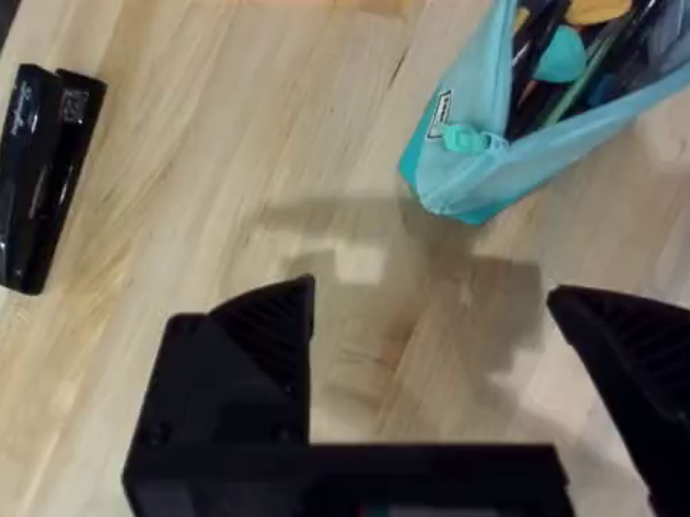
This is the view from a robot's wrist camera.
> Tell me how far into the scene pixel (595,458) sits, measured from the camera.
approximately 38.9 cm
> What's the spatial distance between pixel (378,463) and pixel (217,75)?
approximately 38.6 cm
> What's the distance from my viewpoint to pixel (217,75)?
approximately 41.5 cm
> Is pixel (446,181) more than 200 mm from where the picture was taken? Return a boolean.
true
